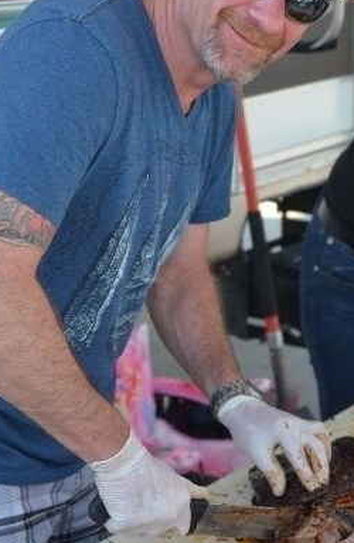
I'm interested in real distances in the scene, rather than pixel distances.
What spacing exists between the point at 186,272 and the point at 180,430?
5.66ft

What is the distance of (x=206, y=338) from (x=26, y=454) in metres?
0.58

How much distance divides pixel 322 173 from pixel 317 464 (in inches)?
150

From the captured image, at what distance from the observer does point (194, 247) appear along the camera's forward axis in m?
2.51

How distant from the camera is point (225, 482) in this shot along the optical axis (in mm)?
2284

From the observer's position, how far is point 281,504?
81.5 inches

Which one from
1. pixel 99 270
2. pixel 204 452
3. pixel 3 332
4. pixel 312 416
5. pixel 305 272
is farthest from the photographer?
pixel 312 416

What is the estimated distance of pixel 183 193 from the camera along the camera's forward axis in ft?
6.79

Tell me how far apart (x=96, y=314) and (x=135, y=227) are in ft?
0.62

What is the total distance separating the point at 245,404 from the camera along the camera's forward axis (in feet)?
7.46

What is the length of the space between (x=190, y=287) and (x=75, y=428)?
0.78m

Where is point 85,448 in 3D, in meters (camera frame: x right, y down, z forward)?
(-0.16, 0.31, 1.82)

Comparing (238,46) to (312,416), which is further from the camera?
(312,416)

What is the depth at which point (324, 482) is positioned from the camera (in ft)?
6.83

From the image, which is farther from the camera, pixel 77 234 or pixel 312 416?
pixel 312 416

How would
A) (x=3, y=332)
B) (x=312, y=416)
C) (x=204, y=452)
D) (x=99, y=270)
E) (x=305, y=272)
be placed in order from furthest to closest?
(x=312, y=416) → (x=204, y=452) → (x=305, y=272) → (x=99, y=270) → (x=3, y=332)

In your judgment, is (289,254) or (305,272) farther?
(289,254)

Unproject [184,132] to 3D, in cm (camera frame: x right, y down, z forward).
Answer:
(2, -27, 202)

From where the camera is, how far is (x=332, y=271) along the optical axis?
3.03m

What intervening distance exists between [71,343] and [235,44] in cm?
65

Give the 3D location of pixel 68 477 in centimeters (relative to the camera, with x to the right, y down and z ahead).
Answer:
(-22, 42, 216)

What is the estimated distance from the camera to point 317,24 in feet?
18.5

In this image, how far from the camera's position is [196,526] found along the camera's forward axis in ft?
6.44
